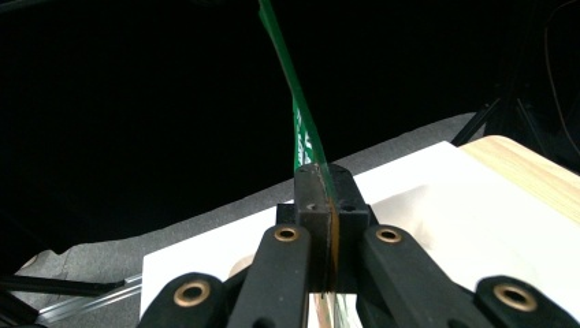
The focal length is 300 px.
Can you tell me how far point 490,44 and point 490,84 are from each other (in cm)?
17.2

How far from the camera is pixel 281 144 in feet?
3.403

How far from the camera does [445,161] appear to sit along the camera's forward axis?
45.4cm

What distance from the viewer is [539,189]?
40.8 centimetres

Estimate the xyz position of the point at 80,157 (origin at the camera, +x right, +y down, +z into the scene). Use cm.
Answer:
(-64.8, -2.2, 91.5)

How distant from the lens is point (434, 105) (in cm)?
117.5

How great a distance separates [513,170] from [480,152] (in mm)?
57

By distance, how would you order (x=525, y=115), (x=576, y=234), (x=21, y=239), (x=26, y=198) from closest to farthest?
(x=576, y=234)
(x=26, y=198)
(x=21, y=239)
(x=525, y=115)

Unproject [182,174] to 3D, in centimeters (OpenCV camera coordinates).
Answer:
(-36.8, 3.2, 102.7)

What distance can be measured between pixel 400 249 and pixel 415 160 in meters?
0.442

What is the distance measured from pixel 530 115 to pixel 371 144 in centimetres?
64.6

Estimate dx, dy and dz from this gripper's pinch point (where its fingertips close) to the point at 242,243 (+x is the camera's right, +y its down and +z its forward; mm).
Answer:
(-72, 100, 293)

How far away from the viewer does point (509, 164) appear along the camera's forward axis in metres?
0.454

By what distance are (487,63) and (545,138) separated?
1.299 feet

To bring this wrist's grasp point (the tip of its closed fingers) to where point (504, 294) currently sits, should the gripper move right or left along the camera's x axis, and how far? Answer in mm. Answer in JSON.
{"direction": "right", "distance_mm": 31}

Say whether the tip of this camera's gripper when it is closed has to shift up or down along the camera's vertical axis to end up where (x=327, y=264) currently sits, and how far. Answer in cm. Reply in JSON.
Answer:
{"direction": "down", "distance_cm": 1.9}

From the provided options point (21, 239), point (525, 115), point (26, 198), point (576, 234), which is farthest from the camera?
point (525, 115)

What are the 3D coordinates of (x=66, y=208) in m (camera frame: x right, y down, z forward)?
(-0.781, 0.153, 1.034)

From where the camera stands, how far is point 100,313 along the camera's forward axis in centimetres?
112.9

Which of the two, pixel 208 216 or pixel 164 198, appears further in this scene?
pixel 208 216

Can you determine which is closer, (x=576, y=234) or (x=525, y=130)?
(x=576, y=234)

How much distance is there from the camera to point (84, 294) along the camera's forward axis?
1.142m

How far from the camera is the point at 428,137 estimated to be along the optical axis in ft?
4.439

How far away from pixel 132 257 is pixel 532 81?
1796 mm

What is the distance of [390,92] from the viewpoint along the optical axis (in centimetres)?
108.3

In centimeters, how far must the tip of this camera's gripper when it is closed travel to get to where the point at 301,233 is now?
4.2

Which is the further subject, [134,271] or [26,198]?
[134,271]
